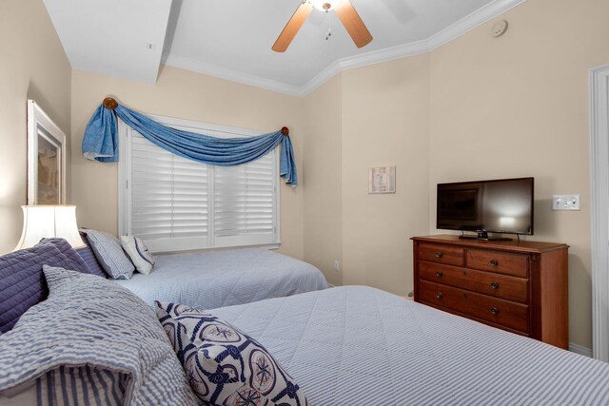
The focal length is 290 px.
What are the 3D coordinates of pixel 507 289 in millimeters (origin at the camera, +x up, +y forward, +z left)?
(-601, 1996, -1411)

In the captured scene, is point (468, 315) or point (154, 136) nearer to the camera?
point (468, 315)

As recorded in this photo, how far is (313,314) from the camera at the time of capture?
1.41 meters

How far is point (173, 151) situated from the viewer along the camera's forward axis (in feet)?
10.7

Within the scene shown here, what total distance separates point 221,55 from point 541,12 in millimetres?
3002

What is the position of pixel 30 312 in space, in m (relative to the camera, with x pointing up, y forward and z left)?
(-0.24, 0.63, 0.60)

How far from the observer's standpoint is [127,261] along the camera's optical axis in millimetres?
2166

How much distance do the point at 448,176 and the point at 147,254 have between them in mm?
2901

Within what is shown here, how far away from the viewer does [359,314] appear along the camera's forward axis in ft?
4.58

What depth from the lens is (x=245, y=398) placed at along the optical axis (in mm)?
647

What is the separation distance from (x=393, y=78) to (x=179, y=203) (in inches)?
112

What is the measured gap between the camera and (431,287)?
250 cm

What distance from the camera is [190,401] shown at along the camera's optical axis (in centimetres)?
63

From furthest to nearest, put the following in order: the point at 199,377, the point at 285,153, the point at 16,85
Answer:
the point at 285,153
the point at 16,85
the point at 199,377

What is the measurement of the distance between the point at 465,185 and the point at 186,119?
10.1 feet

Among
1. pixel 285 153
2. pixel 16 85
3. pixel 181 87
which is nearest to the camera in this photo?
pixel 16 85

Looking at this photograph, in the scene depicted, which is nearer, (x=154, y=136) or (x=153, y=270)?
(x=153, y=270)

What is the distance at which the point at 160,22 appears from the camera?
2.24 m

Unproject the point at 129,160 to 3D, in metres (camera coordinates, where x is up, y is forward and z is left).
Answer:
(0.46, 3.10, 1.88)

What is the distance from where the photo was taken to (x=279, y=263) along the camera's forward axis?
2.55 meters

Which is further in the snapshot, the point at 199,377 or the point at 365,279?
the point at 365,279

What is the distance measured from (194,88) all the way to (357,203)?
2398 mm

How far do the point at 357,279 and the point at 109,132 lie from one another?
3.11 meters
